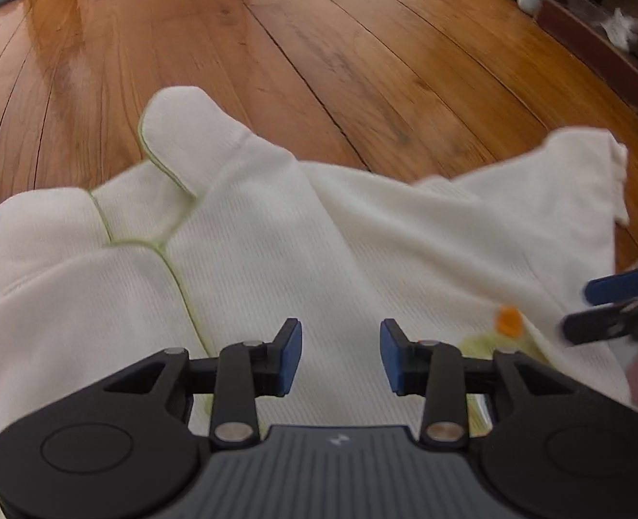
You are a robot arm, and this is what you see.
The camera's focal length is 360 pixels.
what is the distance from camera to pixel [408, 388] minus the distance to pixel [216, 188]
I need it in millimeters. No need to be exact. -110 mm
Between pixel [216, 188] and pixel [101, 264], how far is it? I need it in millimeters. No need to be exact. 84 mm
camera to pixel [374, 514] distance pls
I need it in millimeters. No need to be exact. 44 mm
